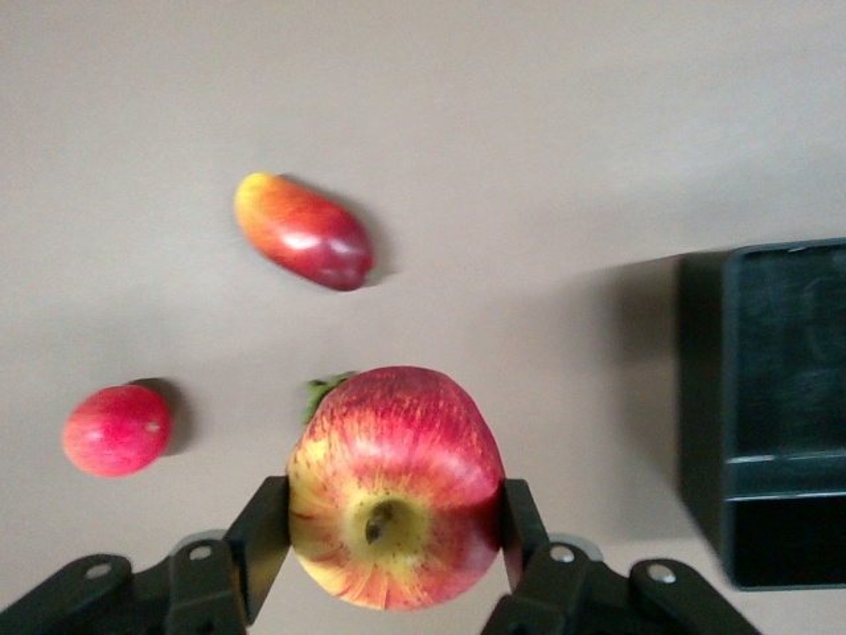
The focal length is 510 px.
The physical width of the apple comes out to six centimetres.
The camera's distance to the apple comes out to fourteen centimetres.
